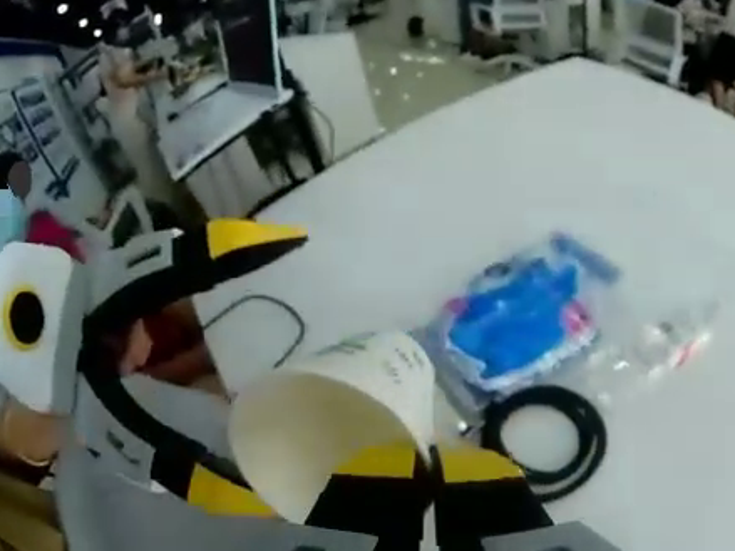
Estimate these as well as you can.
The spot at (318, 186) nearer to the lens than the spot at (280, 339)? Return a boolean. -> false
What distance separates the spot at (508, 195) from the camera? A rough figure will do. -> 459 millimeters
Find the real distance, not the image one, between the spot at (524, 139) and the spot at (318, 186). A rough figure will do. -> 367 millimeters
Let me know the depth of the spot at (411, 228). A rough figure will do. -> 467 millimeters
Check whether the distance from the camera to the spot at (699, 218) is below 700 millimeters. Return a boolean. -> true
